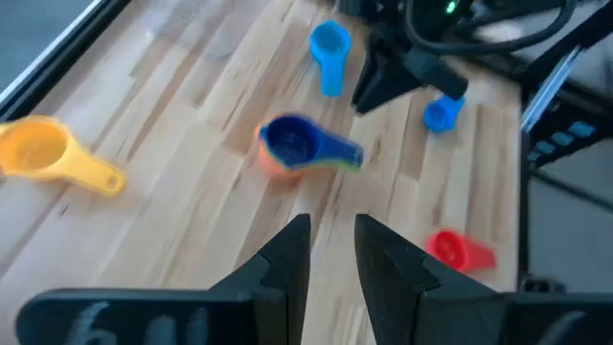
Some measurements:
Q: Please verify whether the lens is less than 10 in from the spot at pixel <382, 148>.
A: no
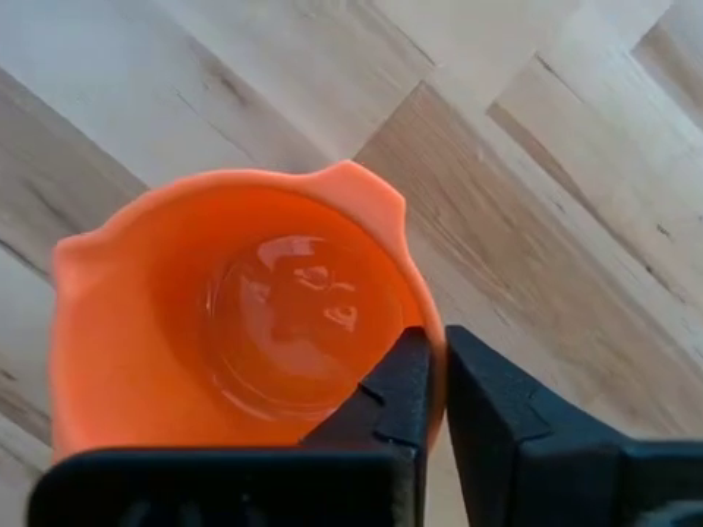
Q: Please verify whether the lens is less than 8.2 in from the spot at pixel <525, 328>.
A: yes
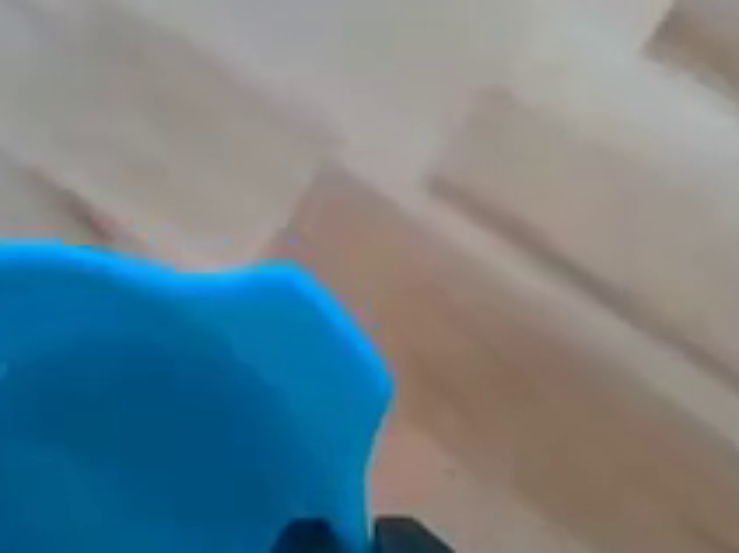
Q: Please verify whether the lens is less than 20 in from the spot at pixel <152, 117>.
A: yes
